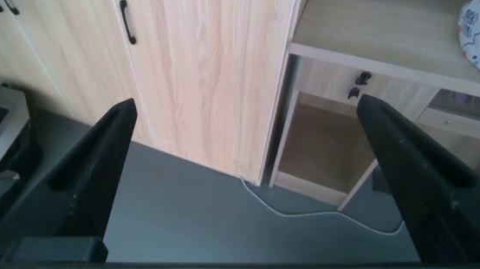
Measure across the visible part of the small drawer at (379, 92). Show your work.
Real span ~ 27.0 cm
Edge pixels: (297, 72), (427, 104)
Span in the image = sqrt((427 - 297)**2 + (104 - 72)**2) = 134 px
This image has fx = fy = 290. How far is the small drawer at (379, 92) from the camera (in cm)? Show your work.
Distance = focal length * real span / span in the image = 290 * 27.0 / 134 = 58.4 cm
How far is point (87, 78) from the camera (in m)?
0.923
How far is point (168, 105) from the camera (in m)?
0.866
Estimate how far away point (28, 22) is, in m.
0.832
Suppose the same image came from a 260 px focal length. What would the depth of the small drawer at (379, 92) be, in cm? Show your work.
Distance = focal length * real span / span in the image = 260 * 27.0 / 134 = 52.4 cm
